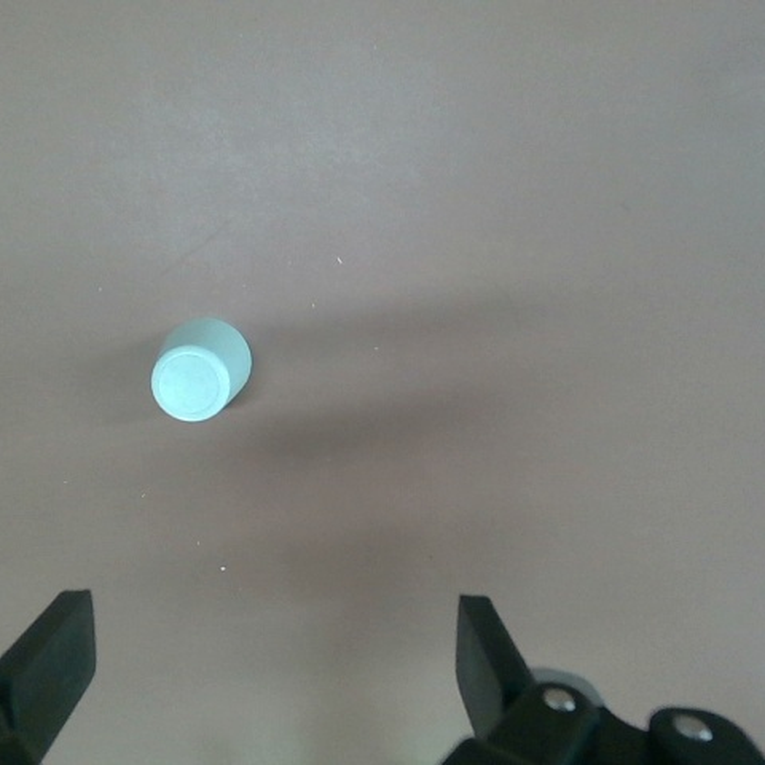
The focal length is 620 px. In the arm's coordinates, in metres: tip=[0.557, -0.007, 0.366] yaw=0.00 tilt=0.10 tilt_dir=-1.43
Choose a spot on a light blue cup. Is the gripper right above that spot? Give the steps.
Light blue cup: pixel (203, 365)
Where the gripper would land: (299, 362)
Offset right in the image: about -0.066 m
Offset up in the image: about 0.015 m
Image right, in the arm's axes = (cos(yaw), sin(yaw)) = (cos(0.00), sin(0.00)) = (1.000, 0.000)
Image up, in the arm's axes = (-sin(yaw), cos(yaw)) = (0.000, 1.000)
Move = offset right * image right + offset up * image up = -0.066 * (1.000, 0.000) + 0.015 * (0.000, 1.000) = (-0.066, 0.015) m
Target = tip + move = (0.557, -0.007) + (-0.066, 0.015) = (0.491, 0.008) m
Distance to move = sqrt((-0.066)^2 + 0.015^2) = 0.068 m
Lined up (within 0.02 m)? 0.068 >= 0.02, so no
